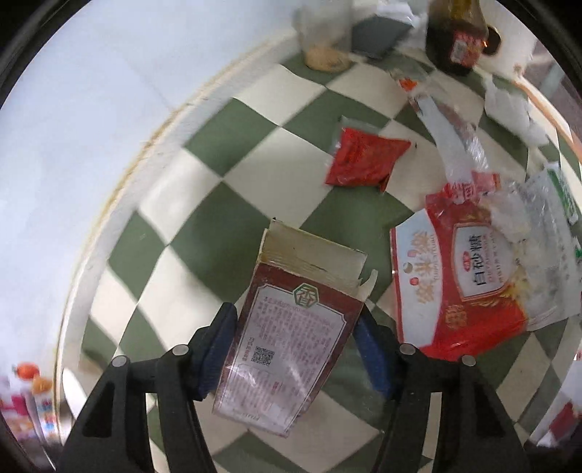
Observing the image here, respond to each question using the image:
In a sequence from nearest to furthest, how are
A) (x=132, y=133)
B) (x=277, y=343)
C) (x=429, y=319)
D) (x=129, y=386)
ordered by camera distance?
(x=129, y=386) < (x=277, y=343) < (x=429, y=319) < (x=132, y=133)

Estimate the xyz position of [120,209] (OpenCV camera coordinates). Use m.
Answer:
(-0.217, -0.049, 0.217)

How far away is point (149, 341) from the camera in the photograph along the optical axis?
0.182 metres

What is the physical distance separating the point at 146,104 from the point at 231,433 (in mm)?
367

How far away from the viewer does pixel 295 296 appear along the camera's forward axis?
10.2cm

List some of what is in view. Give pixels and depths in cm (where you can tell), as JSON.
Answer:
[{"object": "lidded jar", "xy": [323, 39]}, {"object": "red packet", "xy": [363, 159]}, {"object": "opened dark red carton", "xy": [286, 350], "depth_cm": 10.2}]

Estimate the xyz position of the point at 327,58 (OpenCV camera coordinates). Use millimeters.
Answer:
(45, -247, 209)

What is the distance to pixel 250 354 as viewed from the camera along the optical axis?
0.101m

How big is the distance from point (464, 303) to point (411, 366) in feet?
0.337

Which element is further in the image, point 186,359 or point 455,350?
point 455,350

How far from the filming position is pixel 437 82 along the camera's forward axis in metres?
0.173

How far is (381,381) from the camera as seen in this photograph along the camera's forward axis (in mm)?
64

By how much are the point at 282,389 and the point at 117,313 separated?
225 mm

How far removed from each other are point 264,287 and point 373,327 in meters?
0.053

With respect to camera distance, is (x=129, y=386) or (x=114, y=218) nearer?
(x=129, y=386)

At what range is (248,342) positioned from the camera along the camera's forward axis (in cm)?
10.1

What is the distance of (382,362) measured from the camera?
0.068m

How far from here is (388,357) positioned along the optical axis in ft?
0.226
